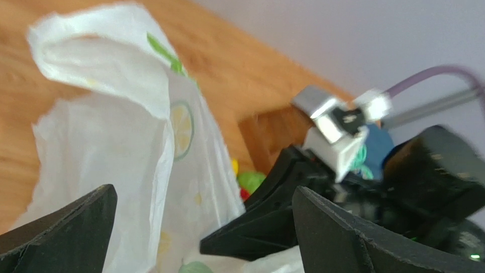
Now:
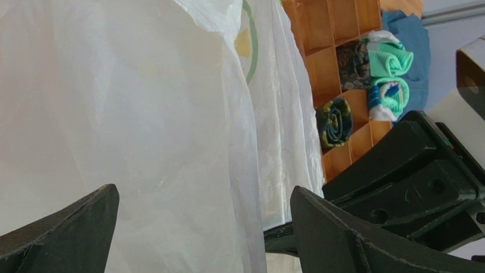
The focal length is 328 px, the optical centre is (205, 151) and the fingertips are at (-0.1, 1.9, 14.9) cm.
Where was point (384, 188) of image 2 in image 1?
[277, 189]
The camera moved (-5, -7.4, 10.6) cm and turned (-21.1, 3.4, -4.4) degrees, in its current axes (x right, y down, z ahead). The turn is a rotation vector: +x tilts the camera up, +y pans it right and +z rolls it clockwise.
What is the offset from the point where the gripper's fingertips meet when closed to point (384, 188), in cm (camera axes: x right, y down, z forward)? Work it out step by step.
Match in image 1: (277, 189)
Lens distortion: small
With the camera's turn undone = (277, 189) rotated by (21.1, -3.4, 4.4) degrees = (260, 71)
Disparity in x = 260 - 384 = -124 px
Pixels from centre = 260 - 205 = 55 px
Depth = (focal length × move right - pixels from centre × move ahead) / disparity = (328 × (-5) - 55 × 10.6) / (-124) = (-1640 - 583) / (-124) = -2223 / (-124) = 17.9 cm
Right of the camera = (x - centre x) × depth / focal length = (384 - 205) × 17.9 / 328 = 9.8 cm
Down from the camera = (y - centre y) × depth / focal length = (188 - 151) × 17.9 / 328 = 2.0 cm
Offset = (right, down, depth) - fingertips = (9.8, 2.0, 17.9) - (-0.1, 1.9, 14.9) = (9.9, 0.1, 3.0) cm
Would closing now pinch that exact spot? no
